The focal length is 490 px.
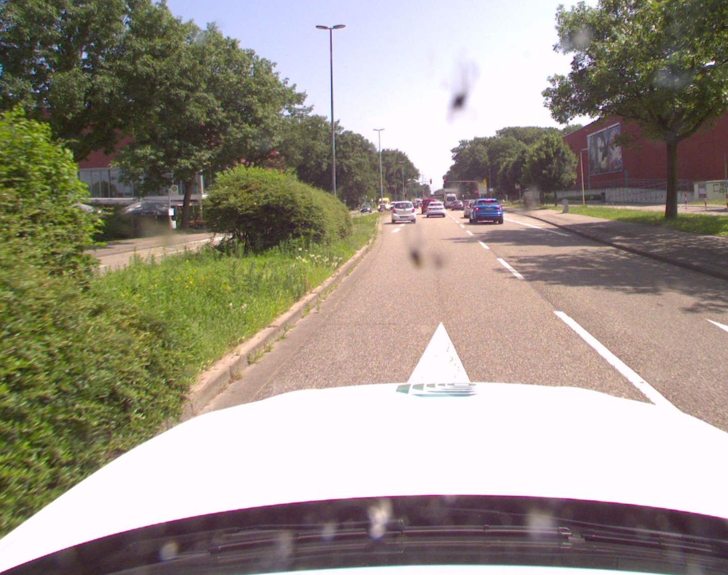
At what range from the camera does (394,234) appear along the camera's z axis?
2219 cm

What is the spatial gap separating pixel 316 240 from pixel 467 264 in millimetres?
3602

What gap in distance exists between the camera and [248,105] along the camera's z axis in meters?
35.5

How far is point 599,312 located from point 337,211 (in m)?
9.51

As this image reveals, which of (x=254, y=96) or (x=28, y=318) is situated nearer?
(x=28, y=318)

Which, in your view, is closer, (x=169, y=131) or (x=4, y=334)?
(x=4, y=334)

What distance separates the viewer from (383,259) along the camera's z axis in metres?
12.9

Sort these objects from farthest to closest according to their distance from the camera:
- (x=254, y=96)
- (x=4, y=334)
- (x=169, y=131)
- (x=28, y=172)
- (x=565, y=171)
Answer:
1. (x=565, y=171)
2. (x=254, y=96)
3. (x=169, y=131)
4. (x=28, y=172)
5. (x=4, y=334)

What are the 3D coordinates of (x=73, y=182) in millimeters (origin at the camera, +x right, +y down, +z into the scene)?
(-2266, -851, 4175)

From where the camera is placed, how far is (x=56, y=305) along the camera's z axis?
2831 mm

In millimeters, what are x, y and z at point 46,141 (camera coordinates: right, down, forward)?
(-2226, -1049, 3715)

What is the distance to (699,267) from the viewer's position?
9.17 meters

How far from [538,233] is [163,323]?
1934 centimetres

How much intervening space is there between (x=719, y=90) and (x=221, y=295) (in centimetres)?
1486

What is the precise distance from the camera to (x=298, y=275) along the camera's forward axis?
8.21 m

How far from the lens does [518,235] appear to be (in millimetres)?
20077

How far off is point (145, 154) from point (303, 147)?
15239 millimetres

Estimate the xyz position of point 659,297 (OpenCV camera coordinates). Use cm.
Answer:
(441, 18, 694)

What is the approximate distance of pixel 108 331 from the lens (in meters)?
3.13

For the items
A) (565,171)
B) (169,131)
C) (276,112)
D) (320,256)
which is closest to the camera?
(320,256)

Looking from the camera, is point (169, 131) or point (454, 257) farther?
point (169, 131)

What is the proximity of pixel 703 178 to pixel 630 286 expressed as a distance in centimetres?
4365

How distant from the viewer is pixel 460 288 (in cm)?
835
